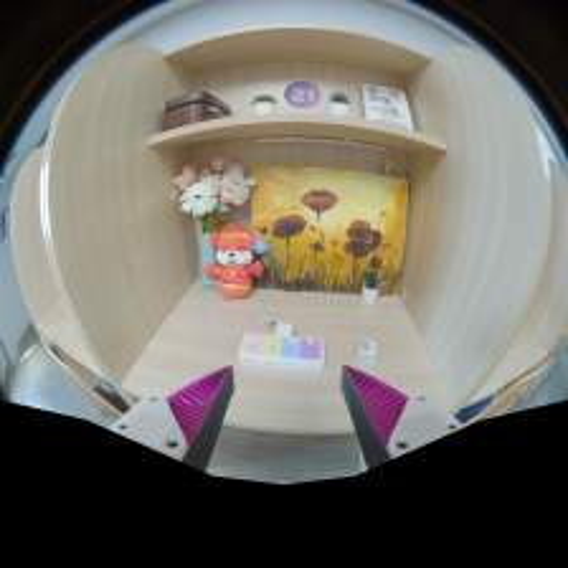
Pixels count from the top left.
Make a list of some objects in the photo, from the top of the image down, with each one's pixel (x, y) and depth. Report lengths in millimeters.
- small potted plant: [264, 102], 409 mm
- small potted plant: [338, 102], 382 mm
- brown leather box: [188, 107], 366 mm
- flower bouquet: [219, 186], 565 mm
- poppy flower painting: [328, 226], 660 mm
- light blue vase: [206, 249], 670 mm
- red plush toy: [237, 264], 655 mm
- small potted plant: [371, 282], 668 mm
- small white box: [282, 328], 528 mm
- white pill organizer box: [264, 351], 457 mm
- small white box: [366, 351], 463 mm

